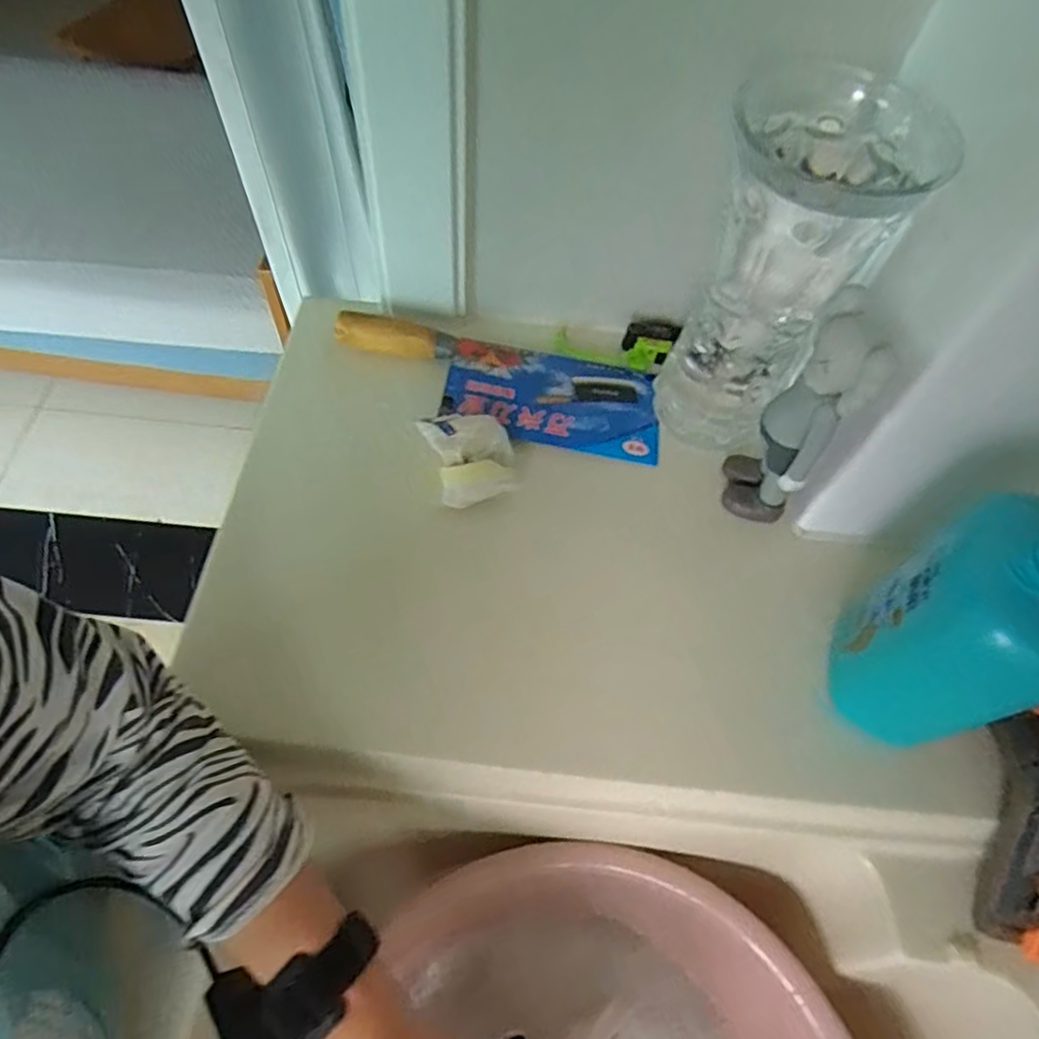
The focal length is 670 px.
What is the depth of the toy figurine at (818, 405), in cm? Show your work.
Endpoints: (866, 293), (723, 506)
Actual size ≈ 17.4 cm
Size in the image = √((866 - 723)² + (506 - 293)²) = 257 px
Distance = focal length · actual size / size in the image = 670 · 17.4 / 257 = 45.4 cm
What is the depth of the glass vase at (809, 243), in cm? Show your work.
Endpoints: (914, 91), (659, 421)
Actual size ≈ 29.4 cm
Size in the image = √((914 - 659)² + (421 - 91)²) = 417 px
Distance = focal length · actual size / size in the image = 670 · 29.4 / 417 = 47.2 cm
